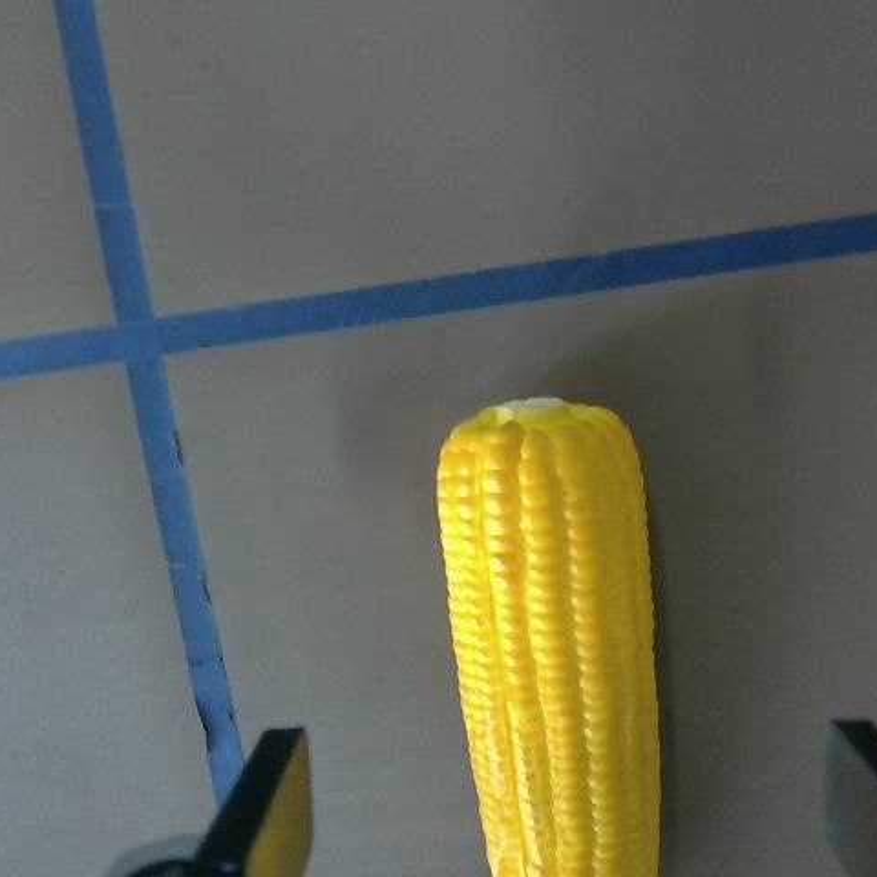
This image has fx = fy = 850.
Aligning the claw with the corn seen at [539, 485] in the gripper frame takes 0.2 centimetres left and 4.4 centimetres up.
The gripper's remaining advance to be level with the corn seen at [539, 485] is 3.4 centimetres.
